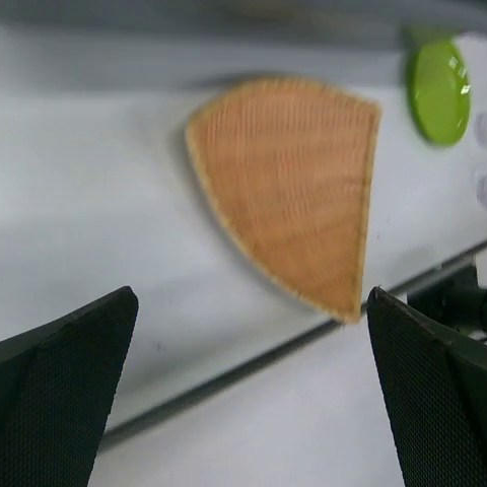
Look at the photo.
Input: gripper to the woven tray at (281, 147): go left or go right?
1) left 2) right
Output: 2) right
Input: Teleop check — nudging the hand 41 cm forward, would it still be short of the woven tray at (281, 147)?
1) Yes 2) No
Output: 2) No
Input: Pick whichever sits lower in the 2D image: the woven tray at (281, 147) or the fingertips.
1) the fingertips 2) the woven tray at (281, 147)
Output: 1) the fingertips
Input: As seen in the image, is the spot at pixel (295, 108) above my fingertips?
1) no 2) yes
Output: 2) yes
